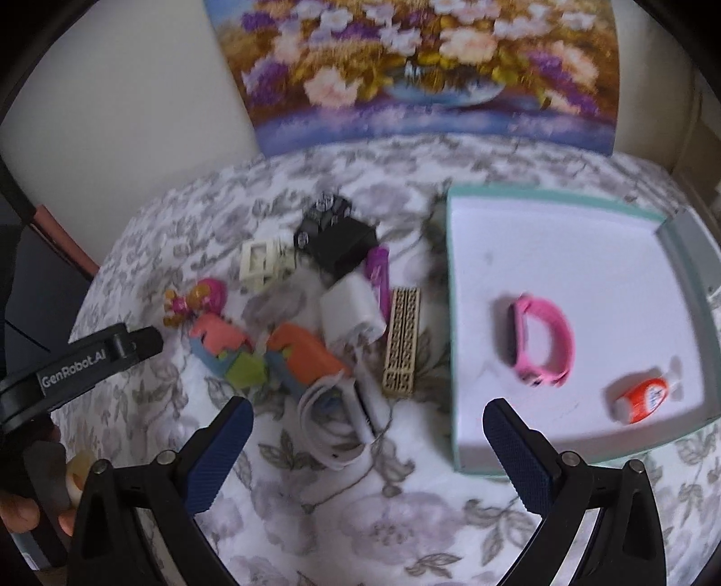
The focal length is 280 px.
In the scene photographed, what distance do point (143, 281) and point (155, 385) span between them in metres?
0.212

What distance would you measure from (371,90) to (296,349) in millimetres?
365

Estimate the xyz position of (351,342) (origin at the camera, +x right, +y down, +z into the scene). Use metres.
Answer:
(-0.010, 0.018, 0.195)

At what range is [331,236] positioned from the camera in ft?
0.767

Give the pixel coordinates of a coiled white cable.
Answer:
(335, 428)

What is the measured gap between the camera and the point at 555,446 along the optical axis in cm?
14.0

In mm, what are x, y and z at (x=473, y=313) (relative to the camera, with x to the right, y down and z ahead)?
(81, -3, 198)

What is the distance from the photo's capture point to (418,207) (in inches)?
10.42

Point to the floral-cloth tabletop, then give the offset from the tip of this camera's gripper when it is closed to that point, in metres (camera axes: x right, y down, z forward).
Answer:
(342, 518), offset (-0.017, 0.101, 0.023)

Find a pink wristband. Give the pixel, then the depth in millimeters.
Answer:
[543,340], 174 millimeters

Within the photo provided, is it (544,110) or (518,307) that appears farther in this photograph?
(544,110)

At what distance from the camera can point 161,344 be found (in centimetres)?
15.0

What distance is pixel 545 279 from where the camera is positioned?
0.195m

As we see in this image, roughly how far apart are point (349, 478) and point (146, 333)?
0.163 meters

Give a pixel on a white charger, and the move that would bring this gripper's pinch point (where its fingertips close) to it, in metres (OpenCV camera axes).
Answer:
(352, 313), offset (-0.010, -0.039, 0.054)

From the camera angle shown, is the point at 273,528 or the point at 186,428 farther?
the point at 186,428

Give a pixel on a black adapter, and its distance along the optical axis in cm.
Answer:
(344, 245), 22.5 cm

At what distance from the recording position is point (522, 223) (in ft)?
0.737

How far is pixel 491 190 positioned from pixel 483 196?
0.010 meters

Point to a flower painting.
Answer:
(423,67)

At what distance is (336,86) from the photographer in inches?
11.68

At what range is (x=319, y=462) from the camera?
0.175 m

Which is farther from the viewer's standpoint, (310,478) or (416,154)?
(416,154)
